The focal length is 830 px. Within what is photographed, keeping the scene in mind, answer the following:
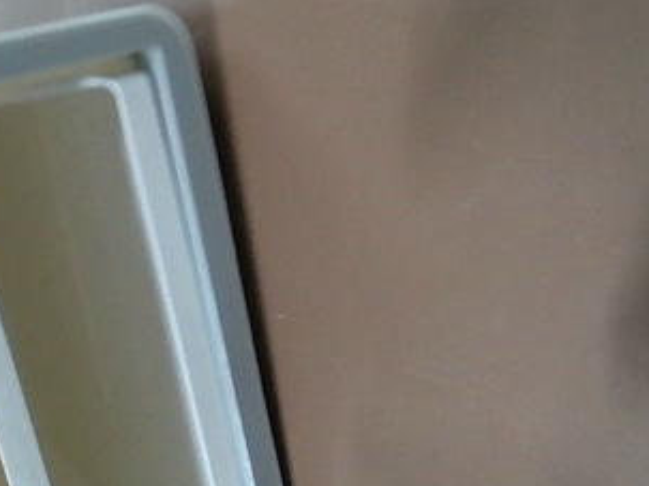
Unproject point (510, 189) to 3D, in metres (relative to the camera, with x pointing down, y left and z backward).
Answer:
(-0.011, -0.039, -0.185)

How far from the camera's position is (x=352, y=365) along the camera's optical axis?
0.837 feet

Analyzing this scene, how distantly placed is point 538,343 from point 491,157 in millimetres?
43

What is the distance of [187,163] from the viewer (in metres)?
0.268

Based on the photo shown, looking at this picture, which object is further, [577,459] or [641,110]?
[577,459]

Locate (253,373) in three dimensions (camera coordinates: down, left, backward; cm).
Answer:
(4.7, 2.6, -29.5)

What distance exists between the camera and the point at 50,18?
0.380m

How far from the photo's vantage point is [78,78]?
25.4 cm

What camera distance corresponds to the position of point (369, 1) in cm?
20.5

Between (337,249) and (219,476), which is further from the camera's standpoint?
(219,476)

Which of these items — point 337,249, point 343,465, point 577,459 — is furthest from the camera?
point 343,465

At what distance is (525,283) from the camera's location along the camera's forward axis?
0.189m

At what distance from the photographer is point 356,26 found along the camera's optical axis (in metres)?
0.211

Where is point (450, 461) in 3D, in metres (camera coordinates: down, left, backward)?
(0.059, -0.033, -0.228)

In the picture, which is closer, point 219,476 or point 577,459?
point 577,459

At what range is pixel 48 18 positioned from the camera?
383 millimetres

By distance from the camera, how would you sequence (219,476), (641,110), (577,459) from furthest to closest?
(219,476)
(577,459)
(641,110)

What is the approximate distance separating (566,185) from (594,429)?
0.053 metres

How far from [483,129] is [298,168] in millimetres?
77

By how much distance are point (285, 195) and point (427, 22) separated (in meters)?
0.085

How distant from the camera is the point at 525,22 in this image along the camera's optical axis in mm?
170

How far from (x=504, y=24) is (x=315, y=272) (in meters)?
0.107

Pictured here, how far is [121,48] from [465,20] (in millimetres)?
114
